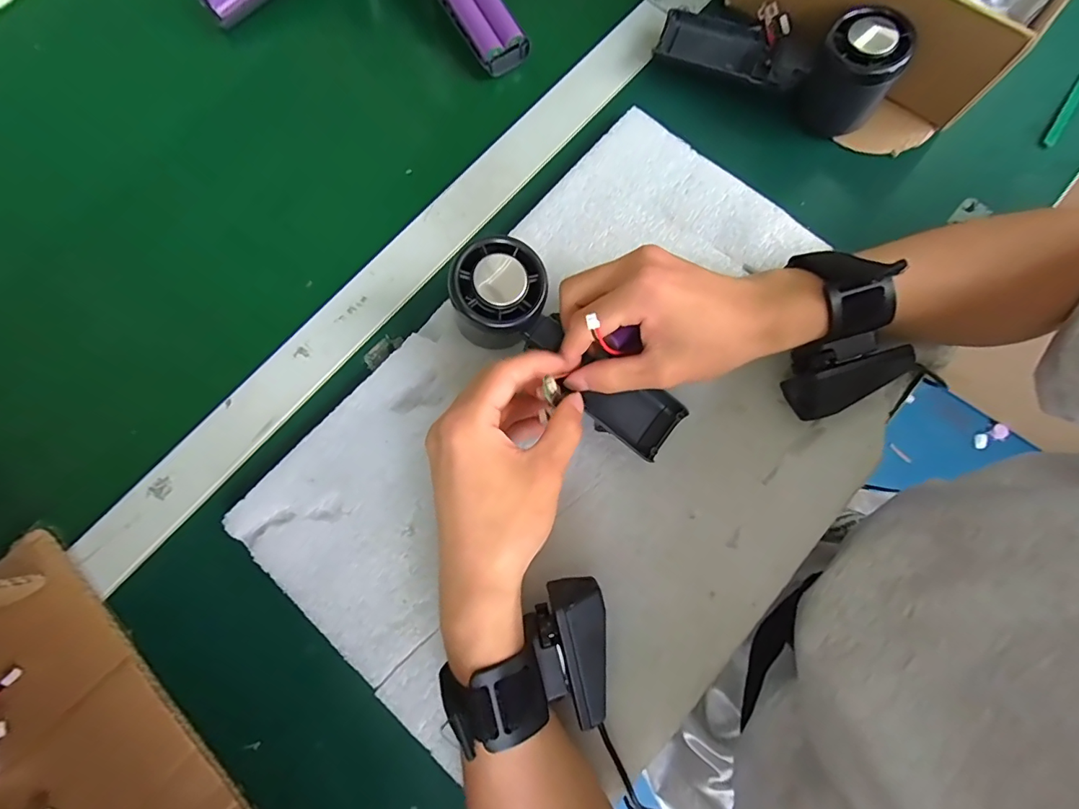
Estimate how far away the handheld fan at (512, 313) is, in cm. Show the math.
Opposite edges: (458, 255), (657, 453)
True span ≈ 16.6 cm
Apparent span = √((657 - 458)² + (453 - 255)²) = 281 px
Focal length ≈ 470 px
Depth = focal length × true span / apparent span = 470 × 16.6 / 281 = 27.8 cm
